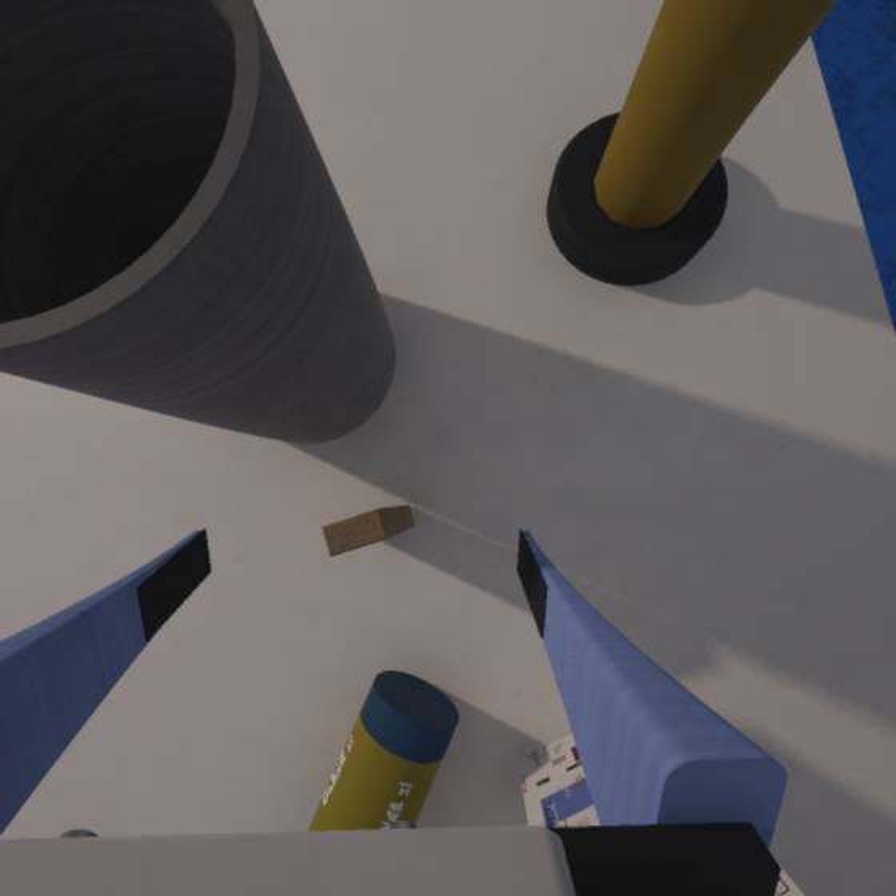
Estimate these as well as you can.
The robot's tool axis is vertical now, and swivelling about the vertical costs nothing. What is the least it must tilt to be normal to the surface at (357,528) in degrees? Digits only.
0

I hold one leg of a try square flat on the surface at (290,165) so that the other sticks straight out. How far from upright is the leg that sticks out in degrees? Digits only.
90

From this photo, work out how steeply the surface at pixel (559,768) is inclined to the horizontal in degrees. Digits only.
90

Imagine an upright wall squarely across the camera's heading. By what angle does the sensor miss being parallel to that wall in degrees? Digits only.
83

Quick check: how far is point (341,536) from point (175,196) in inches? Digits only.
5.8

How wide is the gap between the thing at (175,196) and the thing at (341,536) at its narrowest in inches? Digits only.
1.7

